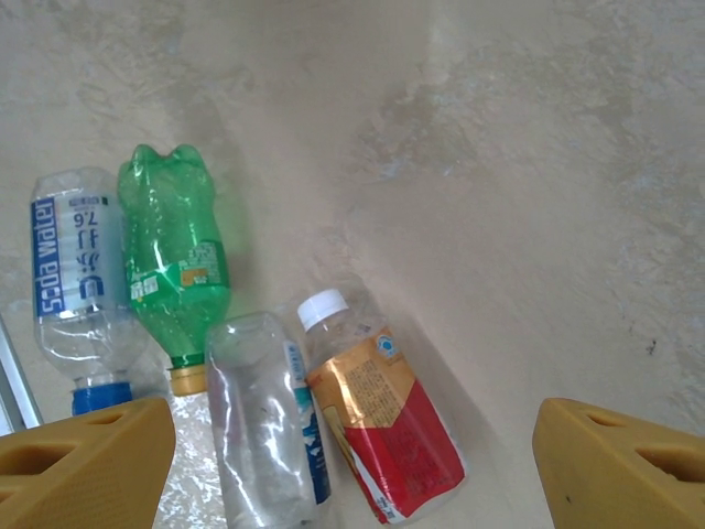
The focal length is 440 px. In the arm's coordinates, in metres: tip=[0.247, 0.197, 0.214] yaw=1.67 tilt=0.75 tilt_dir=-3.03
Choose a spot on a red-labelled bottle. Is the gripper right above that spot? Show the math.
Red-labelled bottle: pixel (386, 430)
Where the gripper would land: (357, 401)
Offset right in the picture: about 0.015 m
Offset up in the picture: about -0.015 m
Picture right, in the arm's axes = (cos(yaw), sin(yaw)) = (cos(1.67), sin(1.67)) = (-0.099, 0.995)
Picture up, in the arm's axes = (-sin(yaw), cos(yaw)) = (-0.995, -0.099)
Move = offset right * picture right + offset up * picture up = 0.015 * (-0.099, 0.995) + (-0.015) * (-0.995, -0.099) = (0.013, 0.016) m
New position = tip + move = (0.247, 0.197) + (0.013, 0.016) = (0.260, 0.213) m
Length of the move = sqrt(0.013^2 + 0.016^2) = 0.021 m
Lined up (within 0.02 m)? 0.021 >= 0.02, so no
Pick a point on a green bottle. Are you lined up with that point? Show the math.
Green bottle: pixel (171, 248)
Where the gripper would land: (357, 401)
Offset right in the picture: about -0.115 m
Offset up in the picture: about 0.088 m
Picture right, in the arm's axes = (cos(yaw), sin(yaw)) = (cos(1.67), sin(1.67)) = (-0.099, 0.995)
Picture up, in the arm's axes = (-sin(yaw), cos(yaw)) = (-0.995, -0.099)
Move = offset right * picture right + offset up * picture up = -0.115 * (-0.099, 0.995) + 0.088 * (-0.995, -0.099) = (-0.076, -0.123) m
New position = tip + move = (0.247, 0.197) + (-0.076, -0.123) = (0.171, 0.074) m
Length of the move = sqrt((-0.076)^2 + (-0.123)^2) = 0.145 m
Lined up (within 0.02 m)? 0.145 >= 0.02, so no
